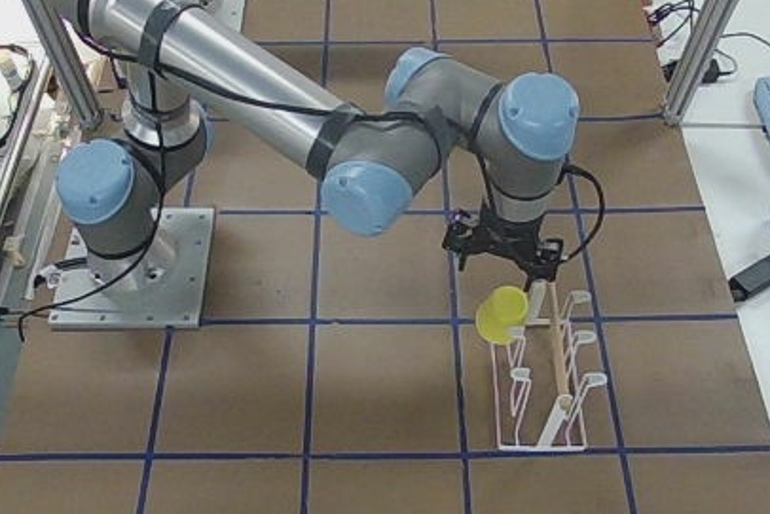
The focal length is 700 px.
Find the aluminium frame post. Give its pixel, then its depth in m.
(698, 59), 1.273 m
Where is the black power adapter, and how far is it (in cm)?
(765, 270), 129.6 cm
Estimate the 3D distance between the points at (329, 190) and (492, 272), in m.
0.632
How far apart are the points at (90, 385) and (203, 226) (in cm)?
35.0
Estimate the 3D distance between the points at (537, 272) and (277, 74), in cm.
41.2
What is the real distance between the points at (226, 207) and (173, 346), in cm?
30.4
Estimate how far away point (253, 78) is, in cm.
65.4
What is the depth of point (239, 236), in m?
1.275
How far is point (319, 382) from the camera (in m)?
1.123
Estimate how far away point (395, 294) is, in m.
1.213
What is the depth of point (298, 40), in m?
1.549
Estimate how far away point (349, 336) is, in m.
1.160
